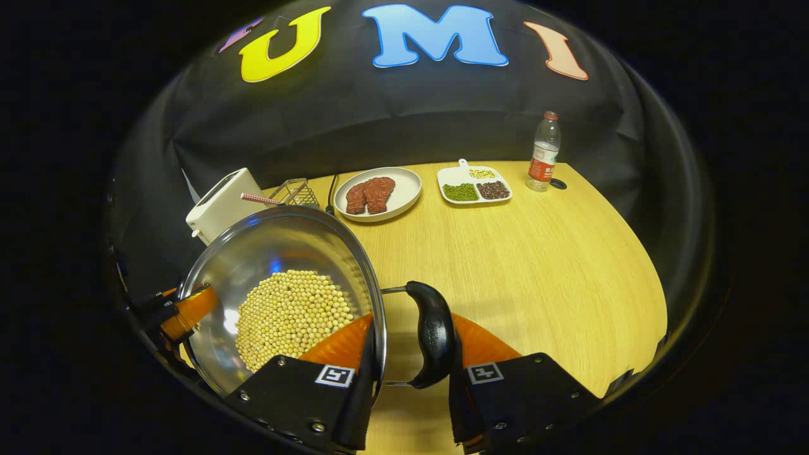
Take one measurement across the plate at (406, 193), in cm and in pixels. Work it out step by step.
Actual size ≈ 20.6 cm
Edges: (334, 204), (421, 185)
Apparent size = √((421 − 334)² + (204 − 185)²) = 89 px
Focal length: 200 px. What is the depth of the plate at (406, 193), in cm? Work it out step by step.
Distance from the camera = focal length × actual size / apparent size = 200 × 20.6 / 89 = 46.3 cm
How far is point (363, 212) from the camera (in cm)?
42.8
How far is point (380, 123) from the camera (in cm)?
46.1
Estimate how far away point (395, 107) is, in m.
0.424
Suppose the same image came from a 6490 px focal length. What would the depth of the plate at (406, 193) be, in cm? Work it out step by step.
Distance from the camera = focal length × actual size / apparent size = 6490 × 20.6 / 89 = 1502.2 cm
